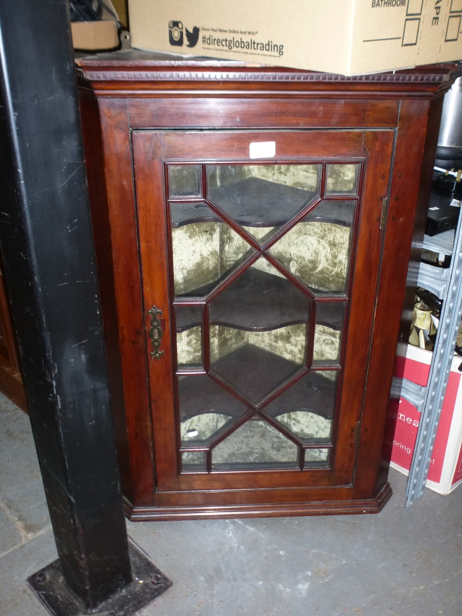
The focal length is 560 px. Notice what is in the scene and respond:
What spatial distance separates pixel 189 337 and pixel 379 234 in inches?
21.5

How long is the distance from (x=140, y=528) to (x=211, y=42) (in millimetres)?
1340

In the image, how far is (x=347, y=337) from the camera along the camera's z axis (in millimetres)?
1484

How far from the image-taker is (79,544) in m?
1.34

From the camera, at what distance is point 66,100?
0.97m

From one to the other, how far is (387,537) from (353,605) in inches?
10.3

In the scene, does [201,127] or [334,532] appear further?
[334,532]

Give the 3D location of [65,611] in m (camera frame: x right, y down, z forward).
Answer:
(-0.42, 0.77, 1.44)

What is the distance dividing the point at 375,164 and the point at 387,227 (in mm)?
156

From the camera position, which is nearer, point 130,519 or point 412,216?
point 412,216

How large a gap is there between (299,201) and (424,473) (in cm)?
98

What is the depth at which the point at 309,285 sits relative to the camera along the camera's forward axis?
4.72ft

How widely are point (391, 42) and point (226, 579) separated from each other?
1360 millimetres

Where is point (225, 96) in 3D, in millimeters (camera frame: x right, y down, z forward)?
(-11, -445, 1191)

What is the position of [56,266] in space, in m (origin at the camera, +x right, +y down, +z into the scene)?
(-0.33, -0.08, 1.07)

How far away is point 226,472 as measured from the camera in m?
1.66

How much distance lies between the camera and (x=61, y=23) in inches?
36.1

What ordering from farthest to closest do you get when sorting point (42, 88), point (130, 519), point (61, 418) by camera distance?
point (130, 519)
point (61, 418)
point (42, 88)

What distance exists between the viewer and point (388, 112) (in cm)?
123

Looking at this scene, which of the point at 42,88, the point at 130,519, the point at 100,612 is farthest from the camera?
the point at 130,519

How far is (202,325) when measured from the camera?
147 cm

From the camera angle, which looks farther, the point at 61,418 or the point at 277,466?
the point at 277,466

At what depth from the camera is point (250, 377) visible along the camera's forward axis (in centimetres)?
158
